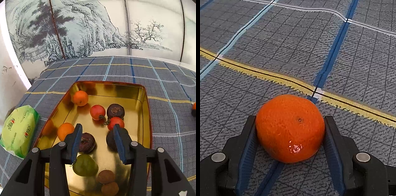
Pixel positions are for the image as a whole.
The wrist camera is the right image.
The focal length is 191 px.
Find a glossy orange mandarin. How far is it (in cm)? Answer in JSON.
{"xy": [290, 132], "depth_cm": 9.6}
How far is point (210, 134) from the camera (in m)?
0.129
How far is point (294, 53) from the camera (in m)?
0.177
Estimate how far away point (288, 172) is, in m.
0.109
